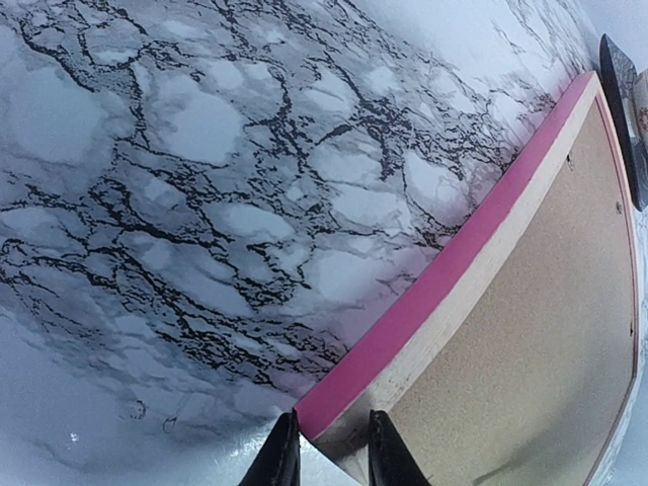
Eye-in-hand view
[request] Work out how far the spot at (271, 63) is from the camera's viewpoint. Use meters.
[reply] Roughly 0.096 meters.
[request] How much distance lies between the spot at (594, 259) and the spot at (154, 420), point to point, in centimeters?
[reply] Roughly 27.4 centimeters.
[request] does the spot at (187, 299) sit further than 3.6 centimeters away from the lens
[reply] Yep.
